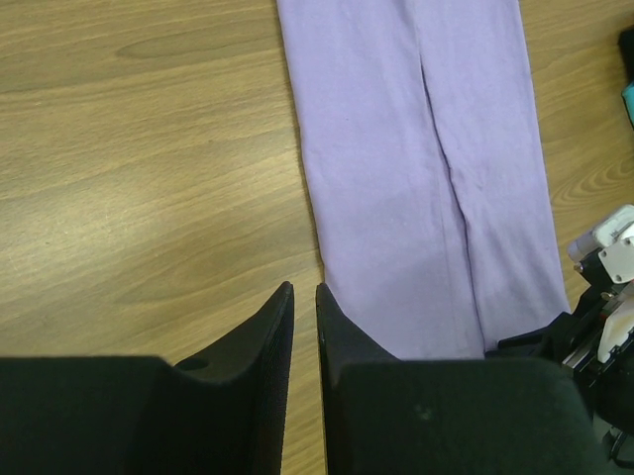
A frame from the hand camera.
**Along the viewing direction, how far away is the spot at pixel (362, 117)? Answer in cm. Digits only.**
30.1

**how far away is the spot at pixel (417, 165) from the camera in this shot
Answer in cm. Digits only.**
31.9

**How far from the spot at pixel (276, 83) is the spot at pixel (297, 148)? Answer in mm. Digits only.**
49

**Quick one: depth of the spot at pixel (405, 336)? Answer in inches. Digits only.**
12.6

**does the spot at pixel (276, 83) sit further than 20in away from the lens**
No.

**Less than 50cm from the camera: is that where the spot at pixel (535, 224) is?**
Yes.

